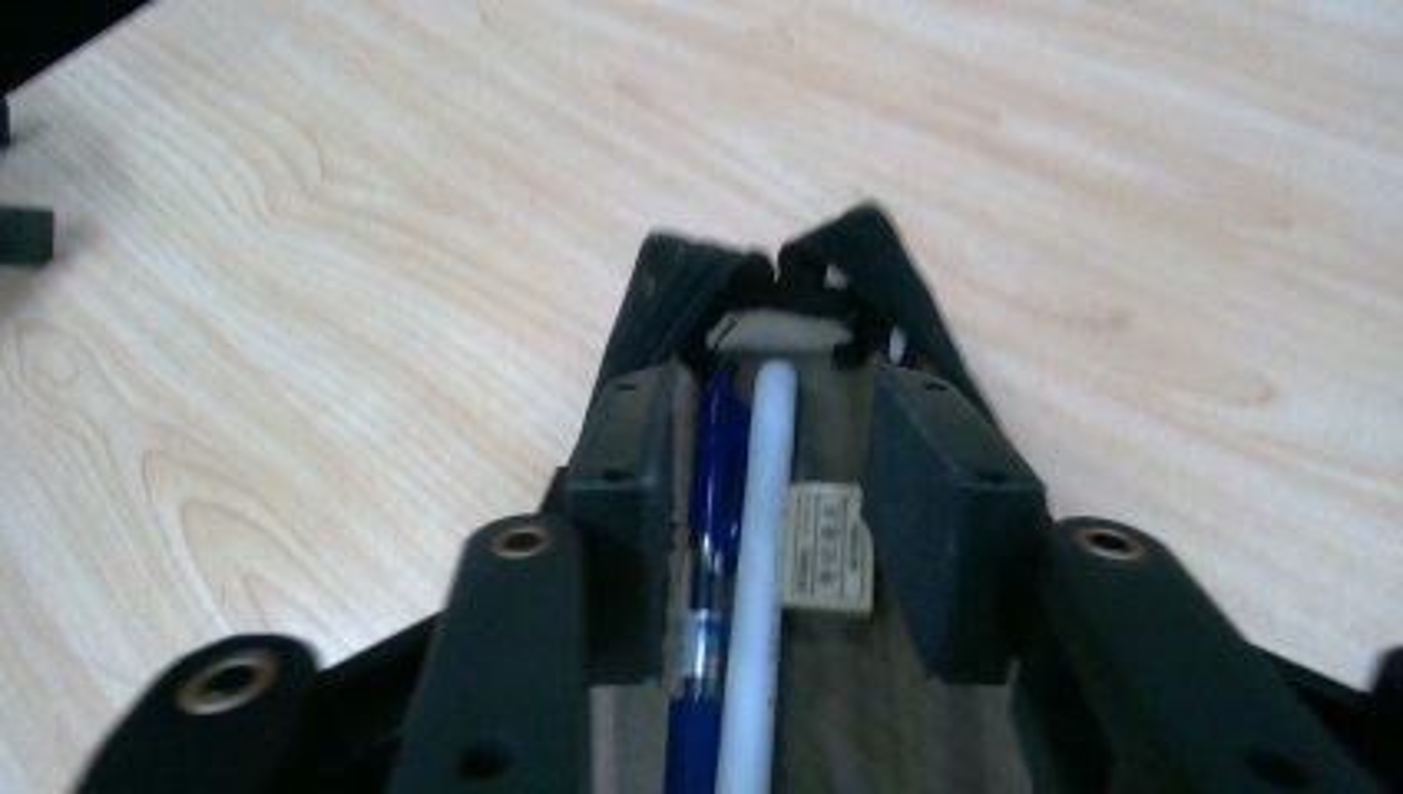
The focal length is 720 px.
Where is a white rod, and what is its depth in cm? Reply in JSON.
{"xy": [752, 663], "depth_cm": 17.6}
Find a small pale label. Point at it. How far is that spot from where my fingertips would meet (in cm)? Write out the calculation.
Where the fingertips would meet: pixel (757, 438), depth ≈ 11.2 cm
Small pale label: pixel (825, 530), depth ≈ 19.6 cm
Forward = object depth - fingertip depth = 19.6 - 11.2 = 8.4 cm
Right of the fingertips ≈ 2.5 cm
Down from the fingertips ≈ 3.0 cm
Straight-line distance = √(forward² + right² + down²) = √(8.4² + 2.5² + 3.0²) = 9.3 cm
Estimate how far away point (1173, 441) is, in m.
0.199
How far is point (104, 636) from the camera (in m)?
0.212
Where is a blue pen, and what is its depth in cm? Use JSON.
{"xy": [723, 418], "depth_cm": 20.8}
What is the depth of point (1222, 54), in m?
0.266
